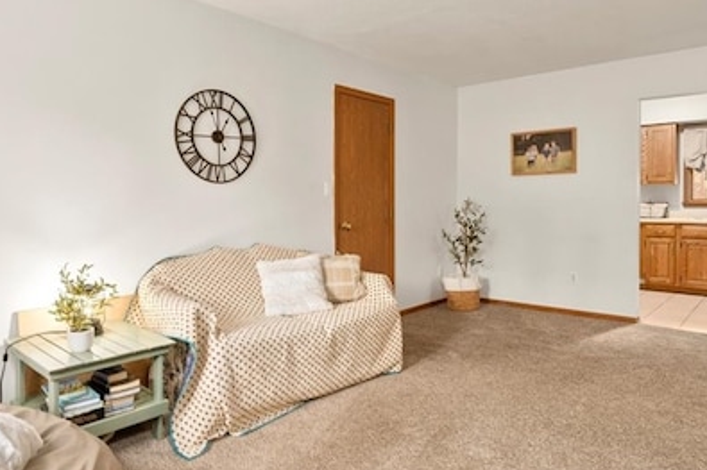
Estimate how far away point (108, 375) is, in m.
2.56
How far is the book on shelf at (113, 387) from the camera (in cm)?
252.5
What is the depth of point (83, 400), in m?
2.36
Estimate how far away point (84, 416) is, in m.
2.37
